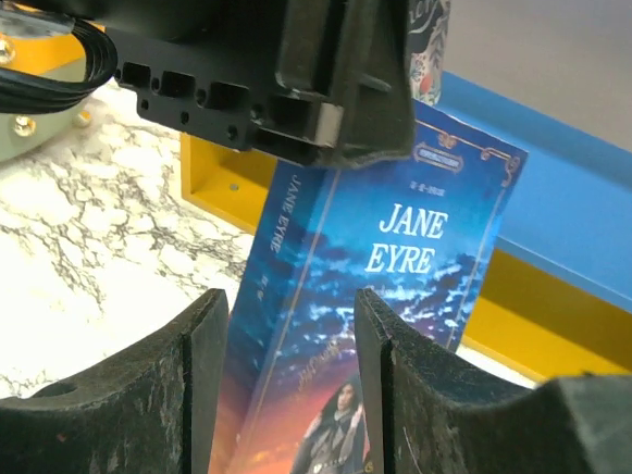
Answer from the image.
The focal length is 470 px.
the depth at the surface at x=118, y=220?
Approximately 47 cm
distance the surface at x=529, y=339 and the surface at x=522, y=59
Approximately 32 cm
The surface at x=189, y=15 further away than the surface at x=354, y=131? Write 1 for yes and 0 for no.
0
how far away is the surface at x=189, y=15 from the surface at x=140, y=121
Approximately 51 cm
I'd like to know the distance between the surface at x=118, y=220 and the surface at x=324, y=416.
Approximately 33 cm
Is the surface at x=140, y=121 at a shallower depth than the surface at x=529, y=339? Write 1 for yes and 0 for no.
0
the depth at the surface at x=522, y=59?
Approximately 55 cm
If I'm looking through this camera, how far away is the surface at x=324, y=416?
Approximately 24 cm
